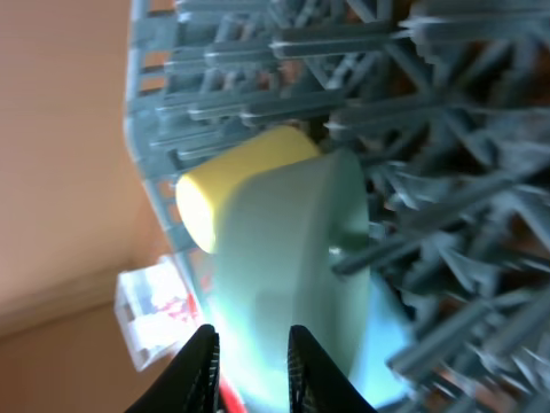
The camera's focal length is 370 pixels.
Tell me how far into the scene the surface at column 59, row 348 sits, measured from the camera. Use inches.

approx. 42.2 inches

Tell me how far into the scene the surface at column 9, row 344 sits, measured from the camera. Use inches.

approx. 40.5 inches

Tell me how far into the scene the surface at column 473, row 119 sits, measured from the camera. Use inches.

approx. 7.7 inches

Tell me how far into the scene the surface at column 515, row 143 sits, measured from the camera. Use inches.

approx. 6.8 inches

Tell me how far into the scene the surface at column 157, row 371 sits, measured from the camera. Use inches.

approx. 44.8 inches

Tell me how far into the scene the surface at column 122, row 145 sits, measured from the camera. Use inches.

approx. 26.9 inches

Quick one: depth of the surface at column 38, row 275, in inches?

approx. 38.0 inches

